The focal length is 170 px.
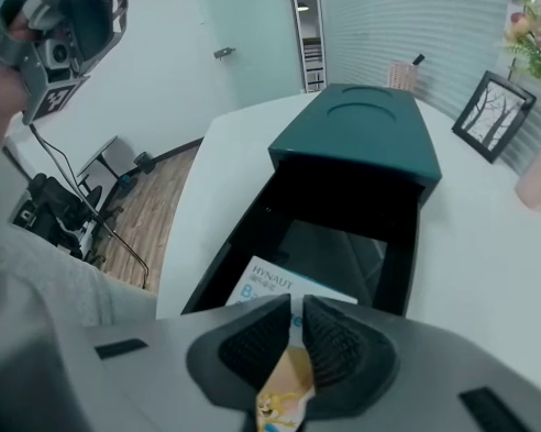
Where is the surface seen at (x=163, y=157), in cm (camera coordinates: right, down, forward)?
(-170.4, -89.2, 236.4)

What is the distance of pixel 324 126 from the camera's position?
15.4 centimetres

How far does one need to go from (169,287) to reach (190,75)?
92.21 inches

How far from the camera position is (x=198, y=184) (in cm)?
27.9

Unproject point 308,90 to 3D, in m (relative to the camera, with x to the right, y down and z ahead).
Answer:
(0.429, -1.599, 1.758)

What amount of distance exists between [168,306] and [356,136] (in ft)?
0.865

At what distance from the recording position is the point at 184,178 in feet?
6.230

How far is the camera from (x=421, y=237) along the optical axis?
0.131 m

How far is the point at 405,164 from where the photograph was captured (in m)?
0.098

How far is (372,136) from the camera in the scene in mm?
127

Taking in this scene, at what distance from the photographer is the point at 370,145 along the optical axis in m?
0.120

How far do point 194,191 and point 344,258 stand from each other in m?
0.248

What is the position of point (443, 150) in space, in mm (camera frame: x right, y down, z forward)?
(302, -120, 185)

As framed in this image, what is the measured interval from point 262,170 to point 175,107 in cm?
239.0

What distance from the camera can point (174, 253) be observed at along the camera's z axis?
0.205m

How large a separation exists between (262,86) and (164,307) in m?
2.269

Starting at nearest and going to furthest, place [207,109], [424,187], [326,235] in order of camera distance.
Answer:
[424,187], [326,235], [207,109]

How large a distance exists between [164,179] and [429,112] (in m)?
2.545

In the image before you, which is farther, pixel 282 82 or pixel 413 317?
pixel 282 82

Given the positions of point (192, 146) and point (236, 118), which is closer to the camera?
point (236, 118)

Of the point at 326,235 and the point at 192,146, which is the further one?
the point at 192,146

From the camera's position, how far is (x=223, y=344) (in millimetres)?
68

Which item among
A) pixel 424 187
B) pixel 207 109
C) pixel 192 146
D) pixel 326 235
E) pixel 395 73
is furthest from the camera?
pixel 192 146
